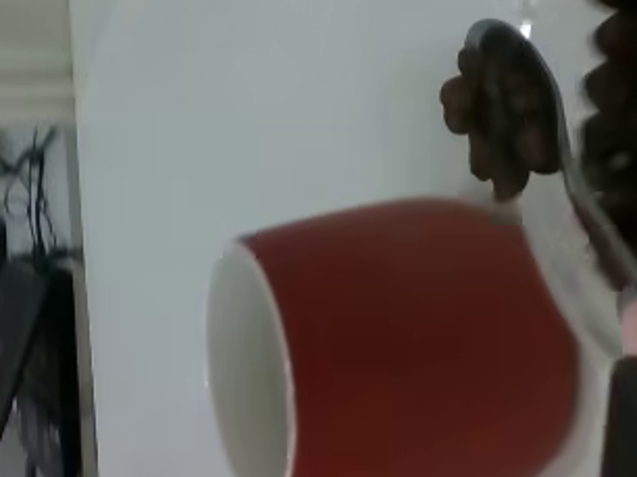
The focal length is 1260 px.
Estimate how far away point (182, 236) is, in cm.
73.0
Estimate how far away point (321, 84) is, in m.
0.522
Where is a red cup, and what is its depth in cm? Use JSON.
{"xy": [392, 346], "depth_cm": 33.5}
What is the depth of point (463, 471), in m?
0.347
